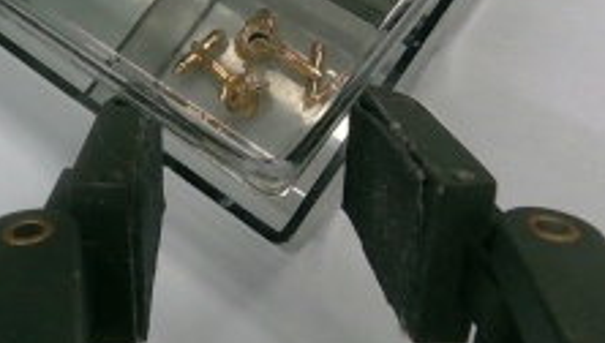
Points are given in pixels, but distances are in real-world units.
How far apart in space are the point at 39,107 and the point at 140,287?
110 millimetres

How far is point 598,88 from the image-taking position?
15.6 cm

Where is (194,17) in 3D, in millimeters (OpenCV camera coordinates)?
(-31, -44, 163)

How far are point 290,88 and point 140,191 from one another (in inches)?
3.43

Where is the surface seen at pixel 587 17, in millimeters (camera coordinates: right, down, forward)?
(73, -40, 160)

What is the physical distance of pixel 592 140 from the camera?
0.153 metres

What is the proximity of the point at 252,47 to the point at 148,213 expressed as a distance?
0.088m

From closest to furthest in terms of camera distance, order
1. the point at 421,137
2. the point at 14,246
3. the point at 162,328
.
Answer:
the point at 14,246, the point at 421,137, the point at 162,328

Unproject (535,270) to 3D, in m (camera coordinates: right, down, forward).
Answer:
(0.024, 0.010, 0.068)

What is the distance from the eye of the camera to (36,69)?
163 millimetres

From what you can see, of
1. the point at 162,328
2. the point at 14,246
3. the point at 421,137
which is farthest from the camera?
the point at 162,328

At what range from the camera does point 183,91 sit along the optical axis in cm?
15.9

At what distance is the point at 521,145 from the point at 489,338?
0.288ft

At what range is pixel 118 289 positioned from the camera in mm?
74

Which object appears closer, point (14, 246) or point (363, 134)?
point (14, 246)

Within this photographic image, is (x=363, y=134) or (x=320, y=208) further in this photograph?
(x=320, y=208)

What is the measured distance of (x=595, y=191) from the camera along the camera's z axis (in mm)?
150

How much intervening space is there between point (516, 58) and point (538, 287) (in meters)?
0.106

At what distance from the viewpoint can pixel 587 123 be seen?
0.505 ft

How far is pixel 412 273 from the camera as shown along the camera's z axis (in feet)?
0.265

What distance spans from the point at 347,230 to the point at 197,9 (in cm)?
7.4

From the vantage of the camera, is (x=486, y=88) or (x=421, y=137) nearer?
(x=421, y=137)

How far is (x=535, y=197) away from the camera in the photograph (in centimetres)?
15.0
